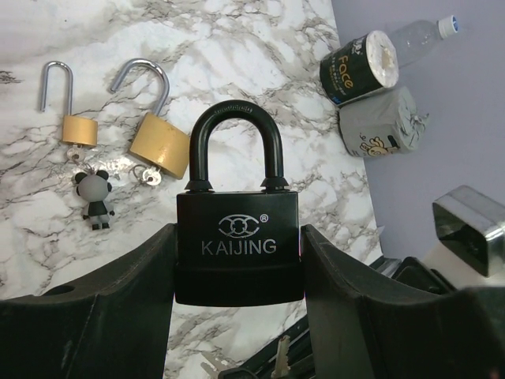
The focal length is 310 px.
Give me the width of the black padlock at <237, 237>, please. Use a full sentence. Answer: The breadth of the black padlock at <237, 237> is about 5.1 cm.
distance the black padlock at <237, 237> and the panda charm at <93, 187>
Use a full sentence. Answer: The direct distance between the black padlock at <237, 237> and the panda charm at <93, 187> works out to 21.7 cm.
Please tell me how long the black padlock at <237, 237> is. Use a full sentence. Answer: Measured end to end, the black padlock at <237, 237> is approximately 8.8 cm.
please estimate depth for the panda charm
Use a full sentence. Answer: From where the picture was taken, the panda charm is about 28.9 cm away.
